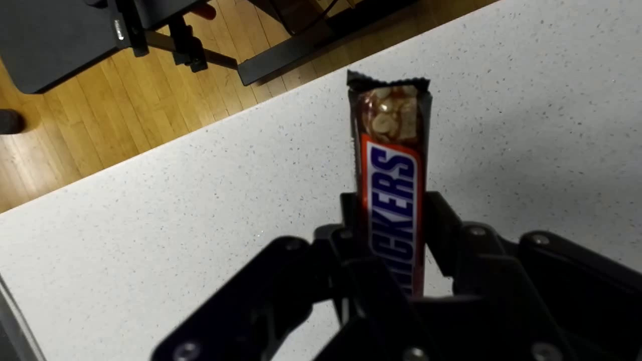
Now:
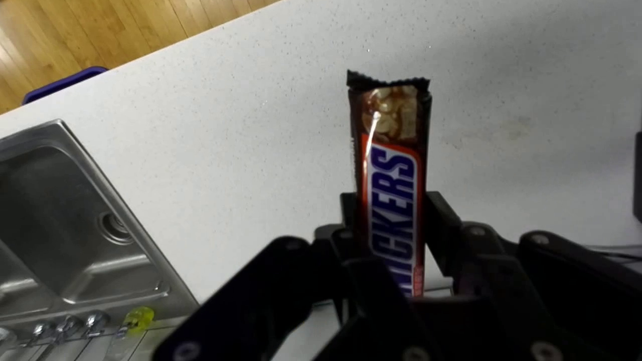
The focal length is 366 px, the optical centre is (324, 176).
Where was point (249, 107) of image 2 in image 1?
[237, 241]
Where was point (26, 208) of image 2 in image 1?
out of view
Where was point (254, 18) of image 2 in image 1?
[249, 118]
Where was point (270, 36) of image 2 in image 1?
[270, 141]
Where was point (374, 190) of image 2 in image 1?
moved
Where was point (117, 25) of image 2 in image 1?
[132, 151]
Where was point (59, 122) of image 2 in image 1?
out of view
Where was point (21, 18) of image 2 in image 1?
[41, 147]
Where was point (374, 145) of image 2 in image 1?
moved
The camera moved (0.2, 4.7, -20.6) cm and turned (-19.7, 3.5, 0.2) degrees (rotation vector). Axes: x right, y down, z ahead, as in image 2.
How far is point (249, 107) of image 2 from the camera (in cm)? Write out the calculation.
Same point in image 1: (237, 241)
Lens distortion: small
Without the rotation = (237, 241) rotated by (19.7, -3.5, -0.2) degrees = (213, 114)
Parallax in x = 213 - 249 = -36 px
Pixels from centre = 213 - 324 = -111 px
Depth = (focal length * move right - pixels from centre * move ahead) / parallax = (366 * 0.2 - (-111) * (-20.6)) / (-36) = (73.2 - 2286.6) / (-36) = -2213.4 / (-36) = 61.5 cm
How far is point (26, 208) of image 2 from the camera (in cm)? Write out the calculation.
Same point in image 1: out of view, so can't triangulate
Estimated depth ≈ 94.4 cm
